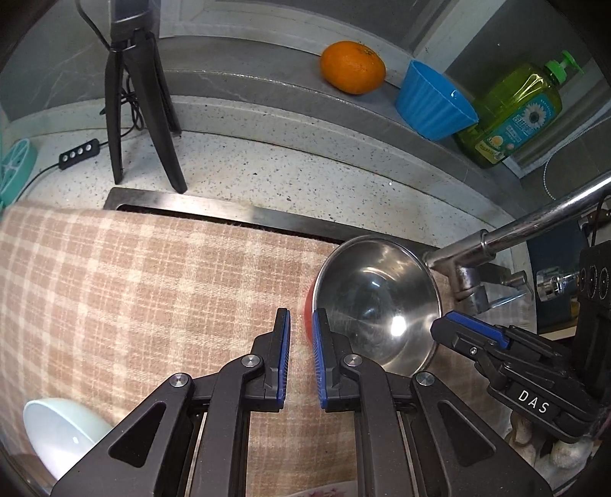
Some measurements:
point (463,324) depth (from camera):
14.3 cm.
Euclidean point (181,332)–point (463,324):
21.5 cm.
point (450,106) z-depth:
17.8 cm.
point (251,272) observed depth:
18.6 cm.
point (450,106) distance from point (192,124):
30.0 cm.
